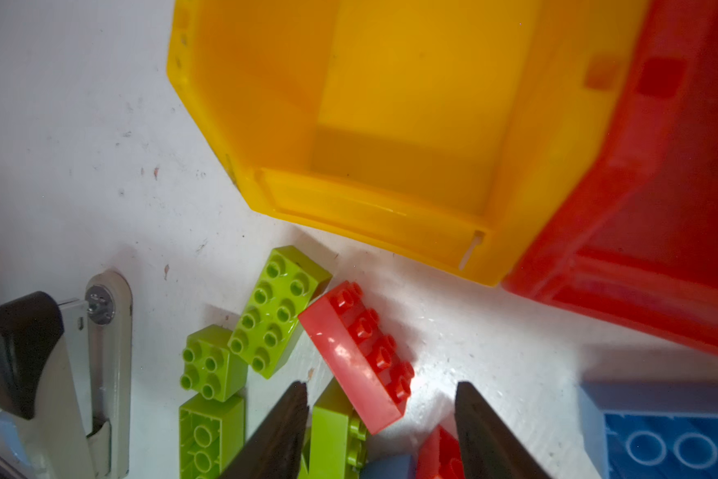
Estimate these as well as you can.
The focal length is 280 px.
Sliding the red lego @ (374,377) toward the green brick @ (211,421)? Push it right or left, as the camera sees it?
left
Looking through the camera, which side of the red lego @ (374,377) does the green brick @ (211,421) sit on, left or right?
left
